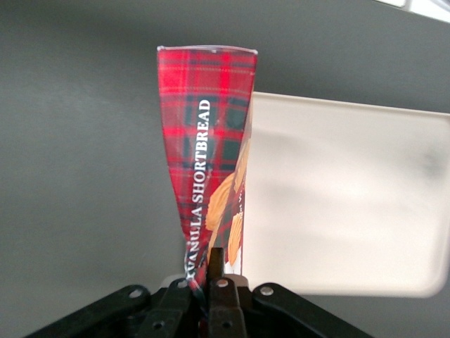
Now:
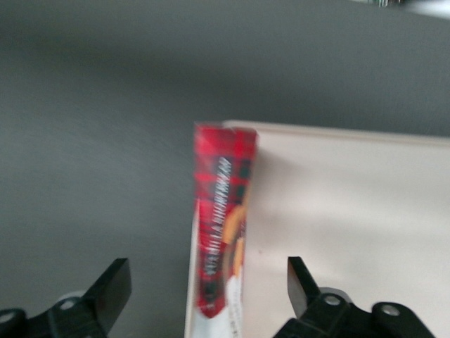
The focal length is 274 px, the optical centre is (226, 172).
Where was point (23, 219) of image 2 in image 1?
[53, 168]
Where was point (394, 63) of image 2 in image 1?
[350, 46]
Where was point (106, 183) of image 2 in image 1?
[121, 139]
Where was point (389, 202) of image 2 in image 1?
[340, 155]
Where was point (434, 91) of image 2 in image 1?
[377, 71]
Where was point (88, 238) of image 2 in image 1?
[108, 183]
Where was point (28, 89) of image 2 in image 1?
[49, 57]
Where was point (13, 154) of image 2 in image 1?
[40, 114]
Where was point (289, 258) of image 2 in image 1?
on the gripper
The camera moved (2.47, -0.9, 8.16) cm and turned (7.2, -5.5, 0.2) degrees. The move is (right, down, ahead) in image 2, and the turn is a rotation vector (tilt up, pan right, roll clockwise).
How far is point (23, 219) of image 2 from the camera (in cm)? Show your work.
Match in image 1: (53, 168)
Lens distortion: small
Without the rotation = (53, 168) rotated by (-7.2, 5.5, -0.2) degrees = (87, 202)
Parallax in x = 87 - 23 = 64 px
Pixels from centre = 87 - 226 = -139 px
Depth = (focal length · move right - pixels from centre · move ahead) / parallax = (274 · 2.47 - (-139) · 8.16) / 64 = (676.78 - (-1134.24)) / 64 = 1811.02 / 64 = 28.3 cm
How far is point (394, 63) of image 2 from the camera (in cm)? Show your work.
Match in image 1: (350, 46)
Lens distortion: small
Without the rotation = (350, 46) rotated by (-7.2, 5.5, -0.2) degrees = (376, 80)
Parallax in x = 376 - 394 = -18 px
Pixels from centre = 376 - 226 = 150 px
Depth = (focal length · move right - pixels from centre · move ahead) / parallax = (274 · 2.47 - 150 · 8.16) / (-18) = (676.78 - 1224) / (-18) = -547.22 / (-18) = 30.4 cm
